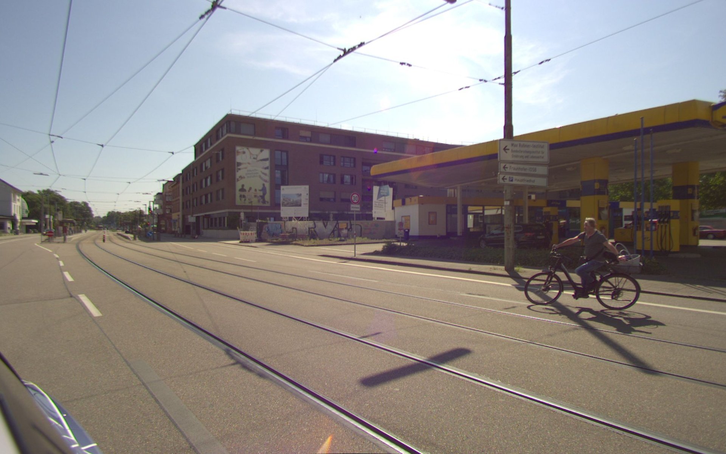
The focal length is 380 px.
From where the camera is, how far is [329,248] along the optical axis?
29.1 metres

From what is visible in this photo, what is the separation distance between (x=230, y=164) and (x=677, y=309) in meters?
53.9

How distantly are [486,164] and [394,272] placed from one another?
35.6 ft

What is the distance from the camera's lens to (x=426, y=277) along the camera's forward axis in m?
11.9

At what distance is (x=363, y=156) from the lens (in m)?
64.8

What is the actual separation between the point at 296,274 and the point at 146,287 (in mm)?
4457

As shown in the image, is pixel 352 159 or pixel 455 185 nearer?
pixel 455 185

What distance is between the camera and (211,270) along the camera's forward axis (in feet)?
44.6

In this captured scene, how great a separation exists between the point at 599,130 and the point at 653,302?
34.0ft

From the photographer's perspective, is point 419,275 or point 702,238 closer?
point 419,275

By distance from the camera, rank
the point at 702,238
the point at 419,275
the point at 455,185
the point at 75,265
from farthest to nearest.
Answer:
1. the point at 455,185
2. the point at 702,238
3. the point at 75,265
4. the point at 419,275

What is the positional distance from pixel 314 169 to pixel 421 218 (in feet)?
106

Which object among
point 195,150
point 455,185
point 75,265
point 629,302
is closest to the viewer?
point 629,302

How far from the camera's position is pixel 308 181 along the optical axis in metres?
59.8

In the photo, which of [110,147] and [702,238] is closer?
[110,147]

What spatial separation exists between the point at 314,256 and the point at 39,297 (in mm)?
14994

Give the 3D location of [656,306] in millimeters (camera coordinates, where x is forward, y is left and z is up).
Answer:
(6695, -5318, -1386)

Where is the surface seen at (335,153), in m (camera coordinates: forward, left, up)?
(62.15, 3.53, 11.60)

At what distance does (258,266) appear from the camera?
1558 cm

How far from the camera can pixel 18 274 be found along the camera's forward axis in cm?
1331

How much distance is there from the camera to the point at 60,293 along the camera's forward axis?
8926mm

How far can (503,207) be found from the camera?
111 feet

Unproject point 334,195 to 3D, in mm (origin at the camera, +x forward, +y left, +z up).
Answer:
(61984, 3842, 4874)
